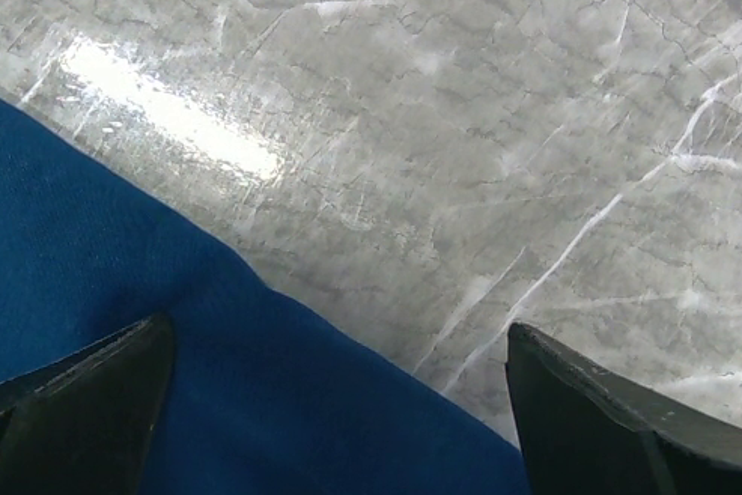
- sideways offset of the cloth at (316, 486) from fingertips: Left 0.5 centimetres.
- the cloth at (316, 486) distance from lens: 16.3 centimetres.
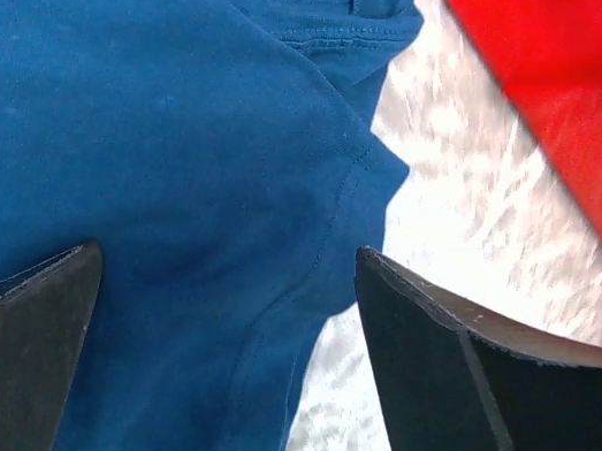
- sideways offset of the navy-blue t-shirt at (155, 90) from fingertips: Left 2.3 centimetres.
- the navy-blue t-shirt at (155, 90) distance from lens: 14.7 centimetres.
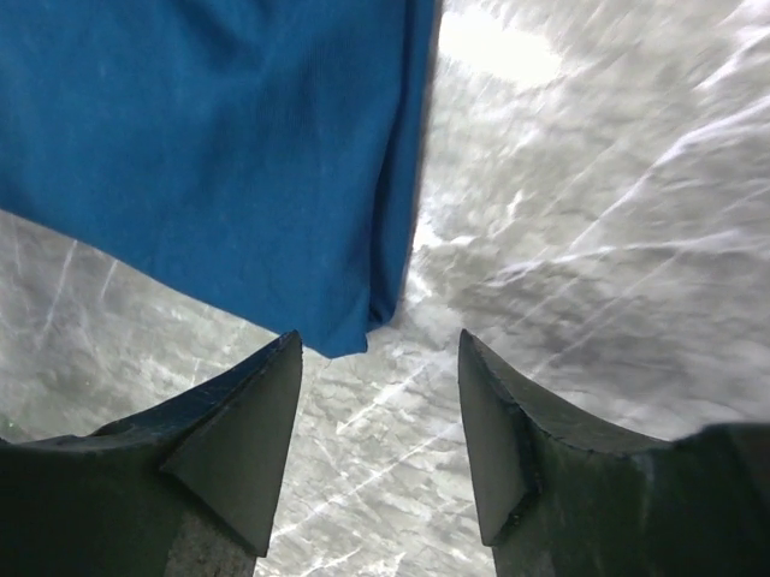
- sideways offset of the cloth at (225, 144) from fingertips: Left 6.2 centimetres.
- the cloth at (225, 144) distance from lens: 18.5 centimetres.
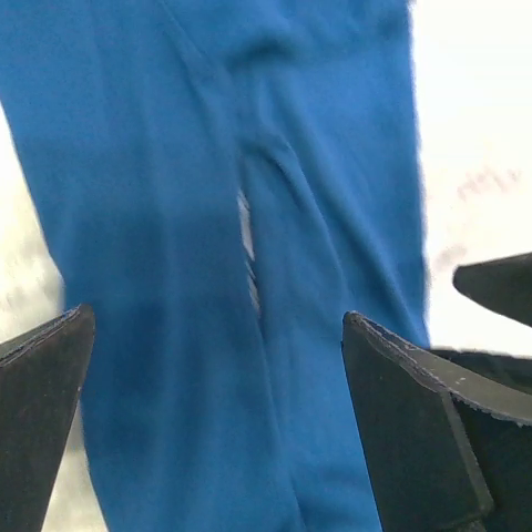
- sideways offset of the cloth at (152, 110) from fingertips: Left 2.6 centimetres.
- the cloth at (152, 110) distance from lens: 16.7 centimetres.
